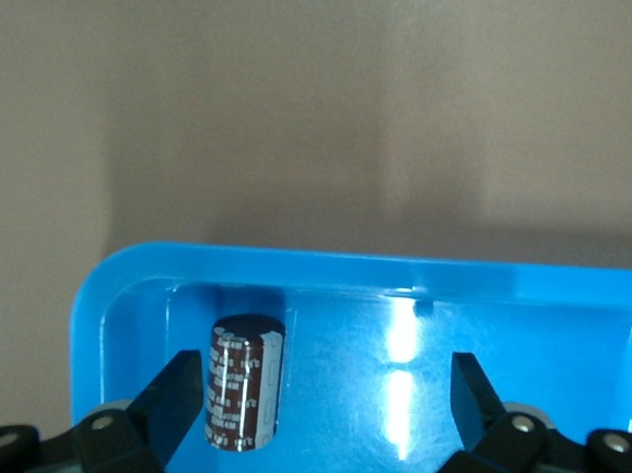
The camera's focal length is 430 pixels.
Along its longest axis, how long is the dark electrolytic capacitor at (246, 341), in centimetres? 5.2
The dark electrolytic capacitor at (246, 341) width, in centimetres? 2.7
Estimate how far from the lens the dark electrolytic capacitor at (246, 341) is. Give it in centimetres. 16.1
